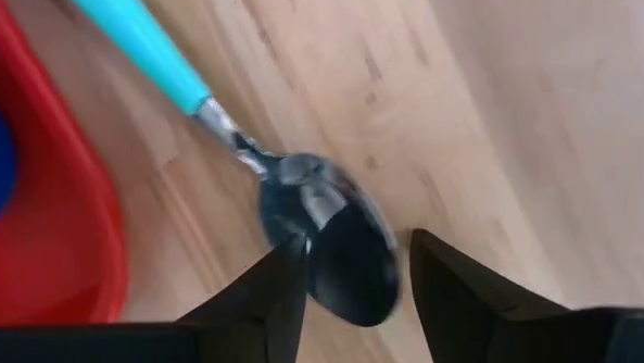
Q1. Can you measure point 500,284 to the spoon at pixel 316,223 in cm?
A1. Around 5.0 cm.

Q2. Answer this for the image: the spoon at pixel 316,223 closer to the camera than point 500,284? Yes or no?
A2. No.

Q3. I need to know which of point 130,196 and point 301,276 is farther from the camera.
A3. Point 130,196.

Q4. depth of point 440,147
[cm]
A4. Around 9.6 cm.

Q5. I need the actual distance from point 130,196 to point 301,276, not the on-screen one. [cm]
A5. Around 8.0 cm.

